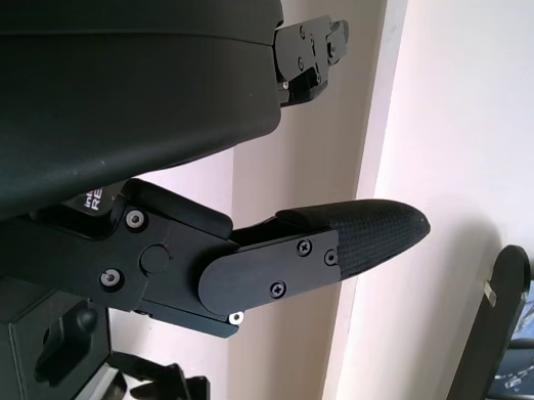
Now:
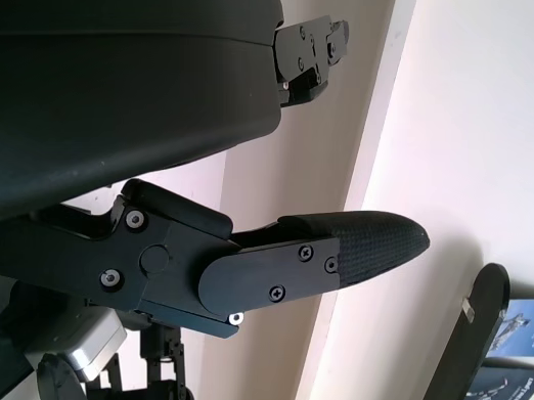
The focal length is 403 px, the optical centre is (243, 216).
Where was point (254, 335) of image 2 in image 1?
[278, 334]
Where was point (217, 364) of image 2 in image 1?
[244, 365]
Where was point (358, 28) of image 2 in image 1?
[353, 25]
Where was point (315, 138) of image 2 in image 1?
[320, 137]
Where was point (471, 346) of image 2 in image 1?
[495, 329]
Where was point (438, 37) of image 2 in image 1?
[435, 25]
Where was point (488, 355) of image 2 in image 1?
[514, 337]
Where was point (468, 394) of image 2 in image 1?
[496, 377]
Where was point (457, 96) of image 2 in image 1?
[460, 82]
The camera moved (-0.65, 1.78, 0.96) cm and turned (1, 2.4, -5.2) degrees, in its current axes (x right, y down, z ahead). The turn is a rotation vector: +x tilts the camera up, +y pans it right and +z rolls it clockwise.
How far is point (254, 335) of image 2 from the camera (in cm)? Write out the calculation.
Match in image 1: (278, 334)
Lens distortion: small
With the camera's turn undone = (278, 334) rotated by (-1, -2.4, 5.2) degrees = (250, 343)
Parallax in y = 343 - 335 = 8 px, too small to triangulate
Depth ≈ 70.0 cm
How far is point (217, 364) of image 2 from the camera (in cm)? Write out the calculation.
Match in image 1: (244, 365)
Lens distortion: small
With the camera's turn undone = (244, 365) rotated by (-1, -2.4, 5.2) degrees = (213, 372)
Parallax in y = 372 - 364 = 8 px, too small to triangulate
Depth ≈ 75.4 cm
